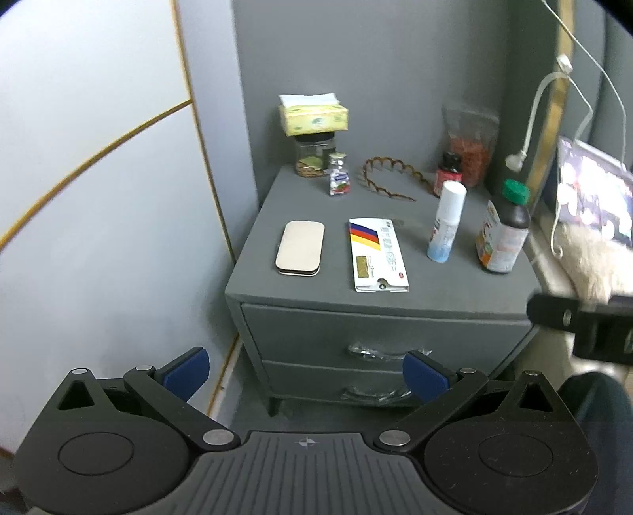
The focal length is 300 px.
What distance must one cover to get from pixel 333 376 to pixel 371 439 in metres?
0.728

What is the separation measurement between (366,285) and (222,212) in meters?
0.410

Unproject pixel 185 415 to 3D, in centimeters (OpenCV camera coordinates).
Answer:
(-3.3, 3.5, 6.6)

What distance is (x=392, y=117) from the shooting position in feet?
2.769

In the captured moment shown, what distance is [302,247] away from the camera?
2.104 ft

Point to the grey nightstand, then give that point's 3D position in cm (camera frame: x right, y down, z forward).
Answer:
(379, 300), at (12.6, 3.6, 55.2)

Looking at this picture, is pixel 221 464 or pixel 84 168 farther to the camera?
pixel 84 168

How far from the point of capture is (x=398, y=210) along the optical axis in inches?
29.35

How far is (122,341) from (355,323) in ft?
1.444

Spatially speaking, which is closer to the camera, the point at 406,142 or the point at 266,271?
the point at 266,271

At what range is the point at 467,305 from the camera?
0.536m

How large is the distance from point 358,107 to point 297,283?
0.652 meters

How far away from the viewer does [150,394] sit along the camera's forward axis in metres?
0.074

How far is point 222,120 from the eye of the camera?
64.0 cm

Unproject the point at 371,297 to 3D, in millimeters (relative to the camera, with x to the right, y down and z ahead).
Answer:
(112, 30, 558)

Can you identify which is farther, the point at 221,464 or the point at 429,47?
the point at 429,47

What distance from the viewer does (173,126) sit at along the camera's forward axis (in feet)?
1.508

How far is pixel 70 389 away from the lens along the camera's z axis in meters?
0.067
